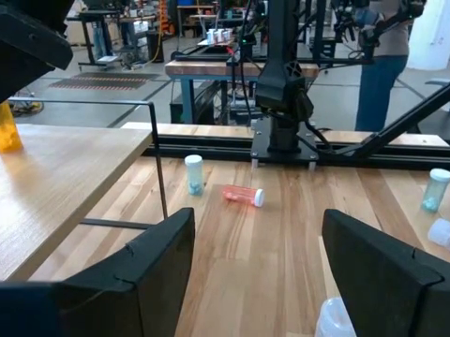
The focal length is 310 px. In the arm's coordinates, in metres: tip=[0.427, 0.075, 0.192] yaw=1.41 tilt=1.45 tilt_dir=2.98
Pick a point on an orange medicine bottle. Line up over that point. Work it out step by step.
Orange medicine bottle: pixel (4, 129)
Going straight down, the gripper lands: below the picture
Offset right in the picture ≈ -0.240 m
Offset up in the picture ≈ 0.192 m
Picture right, in the arm's axes = (cos(yaw), sin(yaw)) = (cos(1.41), sin(1.41)) = (0.160, 0.987)
Picture up, in the arm's axes = (-sin(yaw), cos(yaw)) = (-0.987, 0.160)
Move = offset right × picture right + offset up × picture up = -0.240 × (0.160, 0.987) + 0.192 × (-0.987, 0.160) = (-0.228, -0.206) m
Goal = tip + move = (0.427, 0.075) + (-0.228, -0.206) = (0.199, -0.131) m
Length of the move = √((-0.228)² + (-0.206)²) = 0.307 m
Lined up to begin with (within 0.02 m)? 0.307 ≥ 0.02, so no
